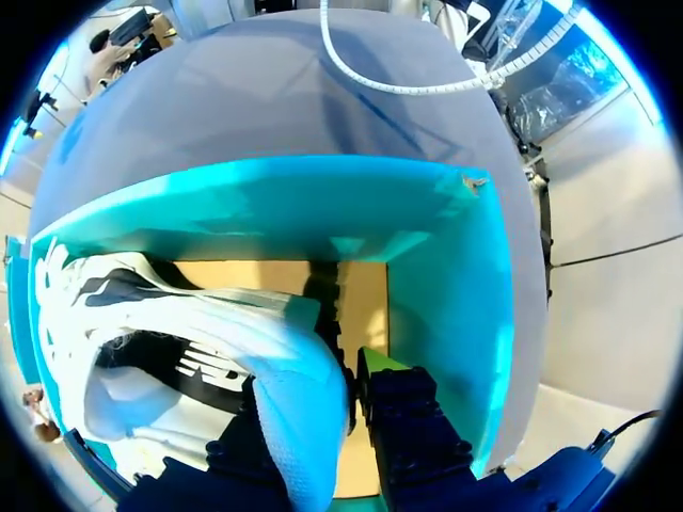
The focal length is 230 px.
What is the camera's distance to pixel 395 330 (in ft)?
0.550

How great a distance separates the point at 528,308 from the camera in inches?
8.01

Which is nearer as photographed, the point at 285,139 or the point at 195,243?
the point at 195,243

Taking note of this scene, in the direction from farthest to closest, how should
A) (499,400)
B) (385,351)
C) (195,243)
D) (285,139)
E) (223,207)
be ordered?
(285,139)
(385,351)
(195,243)
(223,207)
(499,400)

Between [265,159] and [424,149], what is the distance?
0.731 feet

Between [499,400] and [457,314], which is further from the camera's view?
[457,314]

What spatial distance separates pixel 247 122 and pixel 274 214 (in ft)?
0.700

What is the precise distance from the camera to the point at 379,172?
0.203 feet

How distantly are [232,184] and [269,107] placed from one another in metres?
0.238

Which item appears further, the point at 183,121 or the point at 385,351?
the point at 183,121

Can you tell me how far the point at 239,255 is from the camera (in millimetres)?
169

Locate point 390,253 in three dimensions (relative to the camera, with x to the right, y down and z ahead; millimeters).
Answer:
(37, -6, 162)

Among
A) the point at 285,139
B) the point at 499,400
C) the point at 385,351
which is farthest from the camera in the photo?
the point at 285,139

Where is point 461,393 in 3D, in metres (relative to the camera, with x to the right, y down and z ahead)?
(0.051, 0.055, 0.072)

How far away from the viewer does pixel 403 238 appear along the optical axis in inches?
4.87

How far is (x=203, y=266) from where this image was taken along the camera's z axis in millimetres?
187

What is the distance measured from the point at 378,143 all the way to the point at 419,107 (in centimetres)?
10.1

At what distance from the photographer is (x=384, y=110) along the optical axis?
9.01 inches

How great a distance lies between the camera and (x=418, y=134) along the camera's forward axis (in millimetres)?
225

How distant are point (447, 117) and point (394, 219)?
0.256 meters

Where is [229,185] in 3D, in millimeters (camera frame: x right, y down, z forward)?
(-34, -24, 62)

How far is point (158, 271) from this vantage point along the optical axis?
0.182m
